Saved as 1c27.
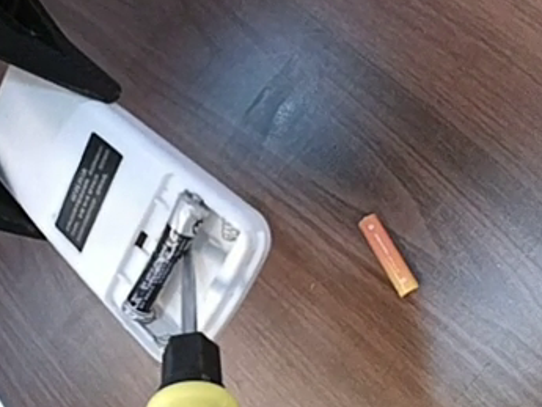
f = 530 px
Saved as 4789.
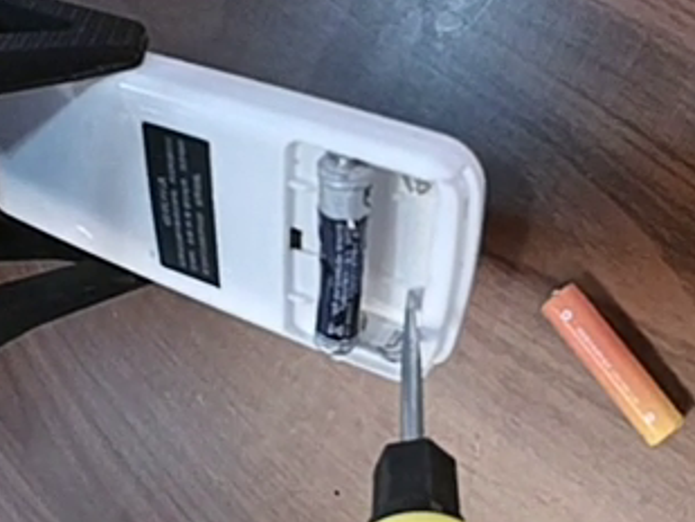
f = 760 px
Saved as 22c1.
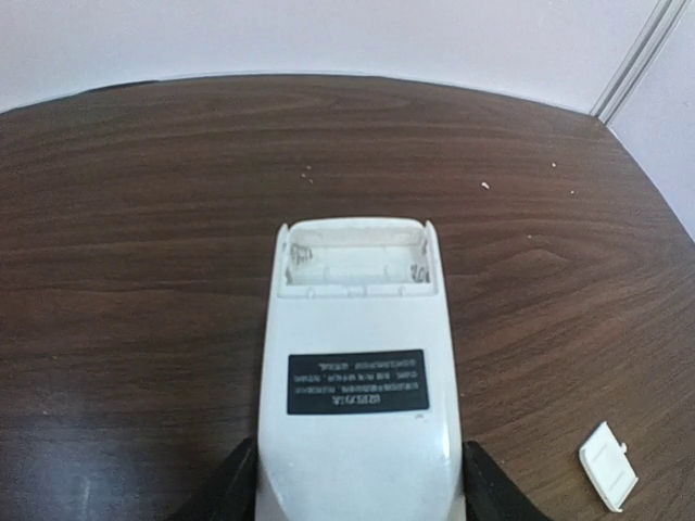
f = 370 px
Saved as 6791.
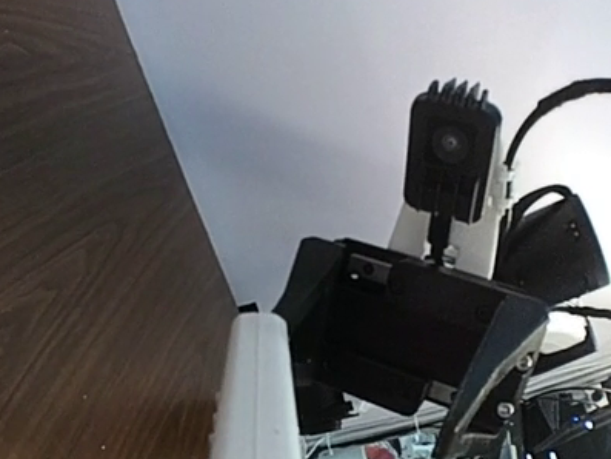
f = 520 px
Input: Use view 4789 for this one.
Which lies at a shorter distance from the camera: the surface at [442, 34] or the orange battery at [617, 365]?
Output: the orange battery at [617, 365]
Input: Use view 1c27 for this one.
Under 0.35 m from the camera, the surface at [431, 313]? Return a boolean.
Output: true
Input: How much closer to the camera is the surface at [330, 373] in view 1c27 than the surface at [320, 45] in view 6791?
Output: 0.456 m
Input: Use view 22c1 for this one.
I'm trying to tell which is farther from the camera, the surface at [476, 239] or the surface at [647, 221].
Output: the surface at [647, 221]
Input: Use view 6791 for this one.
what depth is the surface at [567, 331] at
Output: 0.451 m
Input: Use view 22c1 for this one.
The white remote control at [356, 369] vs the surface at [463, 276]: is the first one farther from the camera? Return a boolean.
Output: false
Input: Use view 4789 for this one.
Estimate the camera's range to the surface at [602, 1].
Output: 0.174 m
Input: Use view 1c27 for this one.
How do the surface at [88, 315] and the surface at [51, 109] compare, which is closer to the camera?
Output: the surface at [51, 109]
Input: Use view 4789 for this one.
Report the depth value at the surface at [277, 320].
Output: 0.162 m
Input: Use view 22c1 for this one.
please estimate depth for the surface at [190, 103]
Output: 0.260 m
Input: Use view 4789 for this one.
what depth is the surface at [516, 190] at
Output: 0.187 m
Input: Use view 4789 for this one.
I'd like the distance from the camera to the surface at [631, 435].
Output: 0.172 m
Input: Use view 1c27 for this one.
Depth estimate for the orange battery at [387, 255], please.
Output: 0.255 m
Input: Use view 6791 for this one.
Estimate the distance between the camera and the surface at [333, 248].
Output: 0.224 m
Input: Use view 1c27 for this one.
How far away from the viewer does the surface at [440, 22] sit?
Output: 0.277 m
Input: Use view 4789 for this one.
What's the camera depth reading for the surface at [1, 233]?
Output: 0.195 m
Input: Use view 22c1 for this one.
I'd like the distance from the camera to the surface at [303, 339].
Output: 0.099 m
